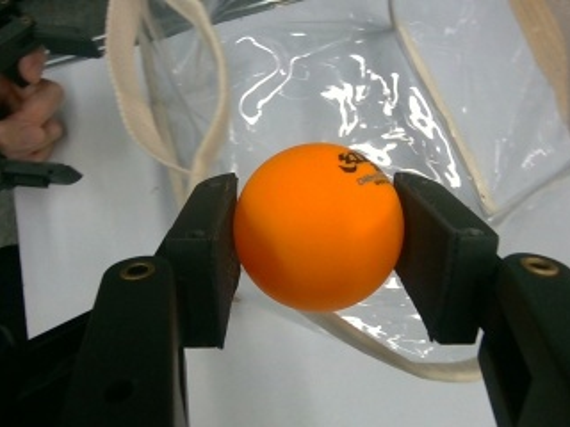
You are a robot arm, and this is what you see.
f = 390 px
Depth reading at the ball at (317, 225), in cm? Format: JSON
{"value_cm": 8.9}
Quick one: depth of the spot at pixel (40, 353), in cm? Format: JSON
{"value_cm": 6.7}
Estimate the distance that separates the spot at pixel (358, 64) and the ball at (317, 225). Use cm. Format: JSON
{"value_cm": 30.6}
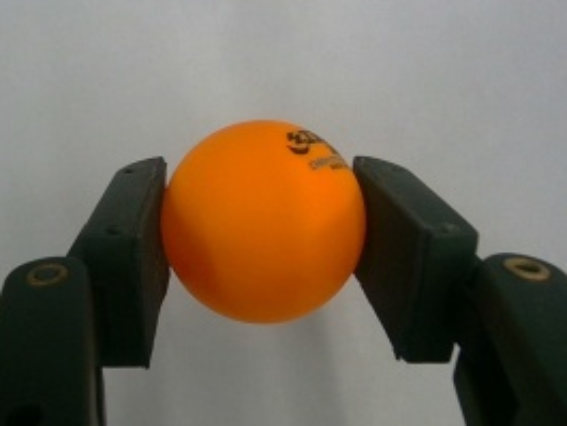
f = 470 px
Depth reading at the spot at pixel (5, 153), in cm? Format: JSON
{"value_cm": 15.0}
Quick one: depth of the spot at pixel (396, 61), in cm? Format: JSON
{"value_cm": 15.9}
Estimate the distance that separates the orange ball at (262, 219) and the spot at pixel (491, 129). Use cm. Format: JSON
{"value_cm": 10.2}
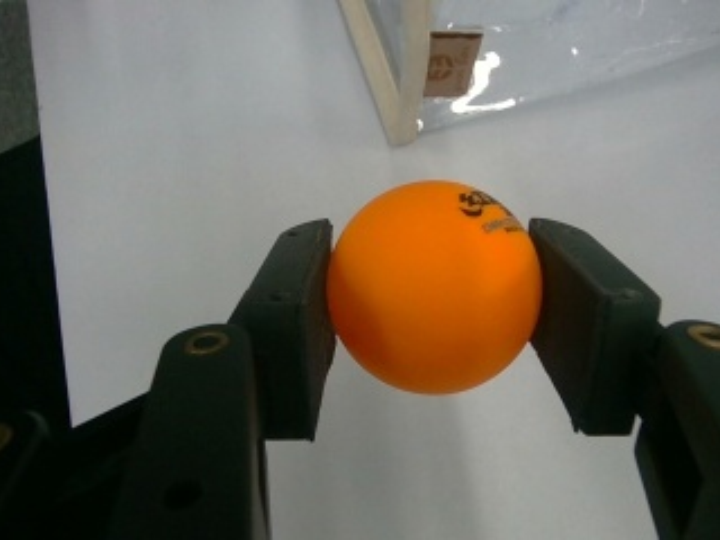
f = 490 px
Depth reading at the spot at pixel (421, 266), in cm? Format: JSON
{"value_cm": 9.0}
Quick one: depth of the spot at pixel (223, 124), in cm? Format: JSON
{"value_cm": 22.5}
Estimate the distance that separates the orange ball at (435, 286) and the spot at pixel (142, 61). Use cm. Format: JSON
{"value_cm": 21.5}
